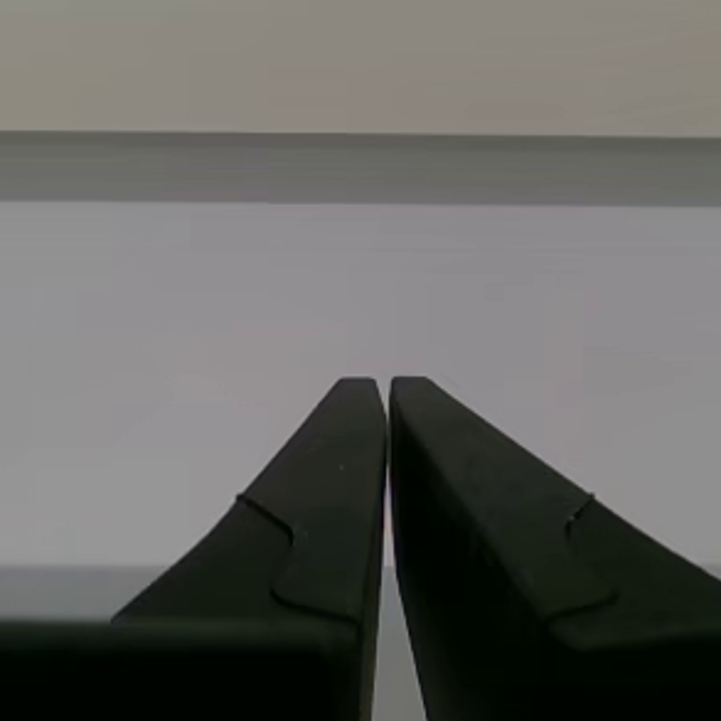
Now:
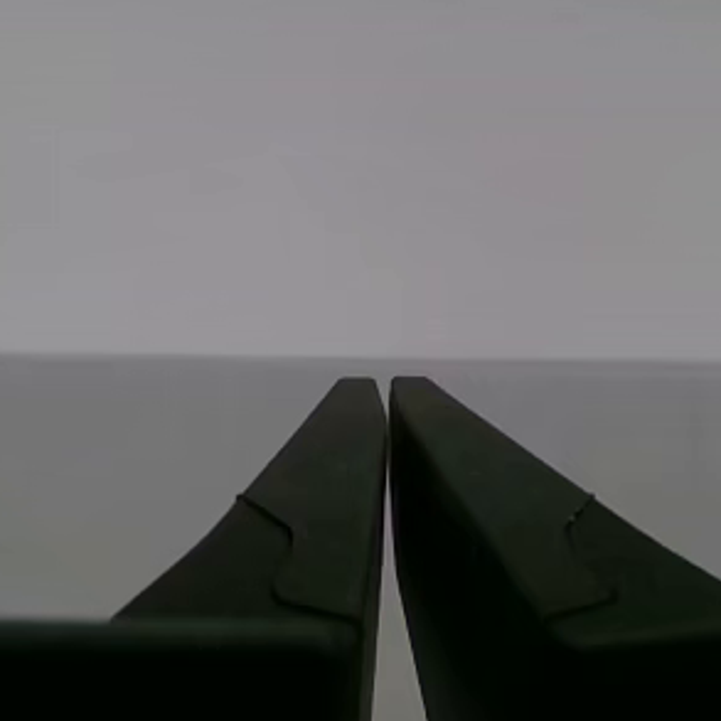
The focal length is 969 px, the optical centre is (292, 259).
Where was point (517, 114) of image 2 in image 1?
[511, 320]
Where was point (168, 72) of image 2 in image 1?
[175, 285]
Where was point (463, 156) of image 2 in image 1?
[461, 360]
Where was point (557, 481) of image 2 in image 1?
on the gripper
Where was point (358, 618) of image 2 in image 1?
on the gripper
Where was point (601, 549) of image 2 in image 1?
on the gripper
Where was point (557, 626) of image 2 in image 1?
on the gripper
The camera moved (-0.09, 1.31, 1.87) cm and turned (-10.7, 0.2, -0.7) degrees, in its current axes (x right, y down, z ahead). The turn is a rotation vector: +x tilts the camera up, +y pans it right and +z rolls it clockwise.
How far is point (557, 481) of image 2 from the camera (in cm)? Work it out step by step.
Match in image 1: it moves with the camera, so can't triangulate
Depth by eye ≈ 7.8 cm
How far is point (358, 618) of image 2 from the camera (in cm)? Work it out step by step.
Match in image 1: it moves with the camera, so can't triangulate
Depth by eye ≈ 5.8 cm
